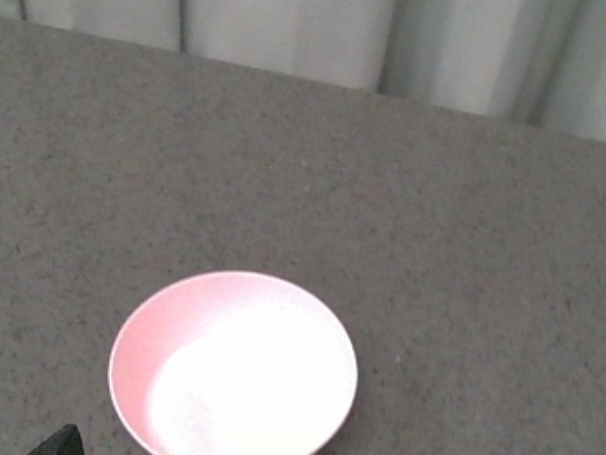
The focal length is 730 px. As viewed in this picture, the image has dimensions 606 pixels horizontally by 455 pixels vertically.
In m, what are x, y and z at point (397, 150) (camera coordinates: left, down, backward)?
(-0.073, -0.058, -0.567)

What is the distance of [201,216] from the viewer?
1.623 feet

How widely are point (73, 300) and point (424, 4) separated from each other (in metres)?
0.36

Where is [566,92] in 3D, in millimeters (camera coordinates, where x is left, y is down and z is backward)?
(-230, -117, -639)

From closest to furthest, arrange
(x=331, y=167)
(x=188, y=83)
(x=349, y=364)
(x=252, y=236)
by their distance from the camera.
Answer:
(x=349, y=364) < (x=252, y=236) < (x=331, y=167) < (x=188, y=83)

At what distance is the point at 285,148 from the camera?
55.6 centimetres

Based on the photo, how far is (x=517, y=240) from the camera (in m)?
0.51

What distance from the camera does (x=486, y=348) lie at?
43.4 centimetres

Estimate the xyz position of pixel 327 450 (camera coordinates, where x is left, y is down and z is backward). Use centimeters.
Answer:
(-1.3, 11.8, -37.6)

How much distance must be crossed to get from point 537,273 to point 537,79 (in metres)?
0.22

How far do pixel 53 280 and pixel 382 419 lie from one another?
214mm

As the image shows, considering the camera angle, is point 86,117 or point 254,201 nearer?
point 254,201

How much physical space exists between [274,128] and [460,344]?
0.767ft

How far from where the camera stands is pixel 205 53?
655 millimetres

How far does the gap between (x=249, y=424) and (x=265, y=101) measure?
30.1cm

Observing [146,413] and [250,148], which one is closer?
[146,413]

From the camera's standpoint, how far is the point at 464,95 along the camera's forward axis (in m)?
0.63

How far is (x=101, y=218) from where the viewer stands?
0.48 m

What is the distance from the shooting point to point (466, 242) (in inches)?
19.67

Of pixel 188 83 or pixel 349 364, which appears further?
pixel 188 83

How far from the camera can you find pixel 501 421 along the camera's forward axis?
0.40m

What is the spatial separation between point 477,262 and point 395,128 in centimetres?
15.1

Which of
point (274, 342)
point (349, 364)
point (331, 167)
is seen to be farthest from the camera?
point (331, 167)
